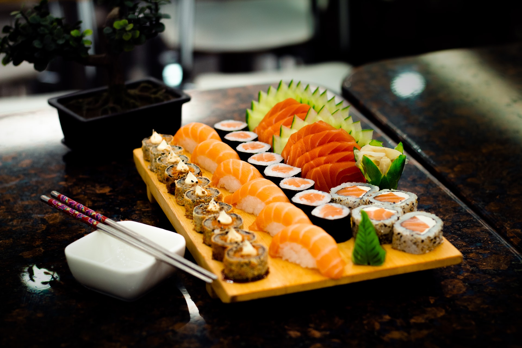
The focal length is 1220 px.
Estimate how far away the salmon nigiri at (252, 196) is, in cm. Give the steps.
Edges: (224, 202), (272, 182)
True size ≈ 4.6 cm
Size in pixels = √((272 − 224)² + (202 − 182)²) = 52 px
Distance = focal length × true size ÷ size in pixels = 1220 × 4.6 ÷ 52 = 107.9 cm
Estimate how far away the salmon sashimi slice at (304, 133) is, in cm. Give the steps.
Edges: (281, 155), (331, 125)
True size ≈ 5.5 cm
Size in pixels = √((331 − 281)² + (155 − 125)²) = 58 px
Distance = focal length × true size ÷ size in pixels = 1220 × 5.5 ÷ 58 = 115.7 cm
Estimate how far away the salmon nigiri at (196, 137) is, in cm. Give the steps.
Edges: (173, 144), (213, 128)
True size ≈ 4.3 cm
Size in pixels = √((213 − 173)² + (144 − 128)²) = 43 px
Distance = focal length × true size ÷ size in pixels = 1220 × 4.3 ÷ 43 = 122.0 cm
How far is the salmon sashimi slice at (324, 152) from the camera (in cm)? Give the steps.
Edges: (296, 158), (353, 149)
True size ≈ 5.3 cm
Size in pixels = √((353 − 296)² + (158 − 149)²) = 58 px
Distance = focal length × true size ÷ size in pixels = 1220 × 5.3 ÷ 58 = 111.5 cm
